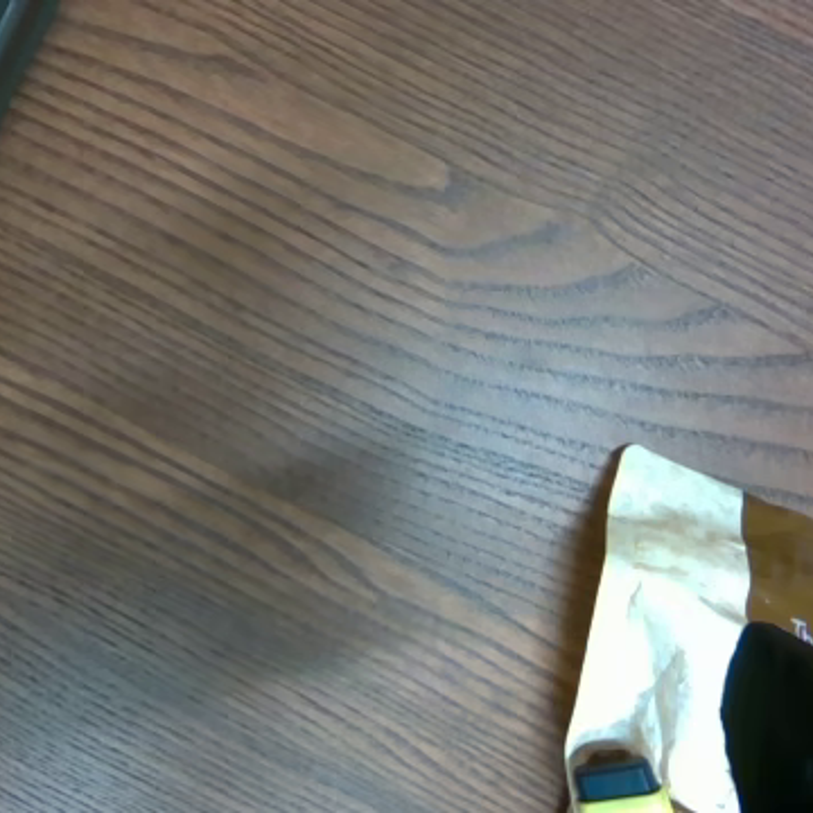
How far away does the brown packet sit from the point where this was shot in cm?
around 22.2 cm
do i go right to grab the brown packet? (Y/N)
Y
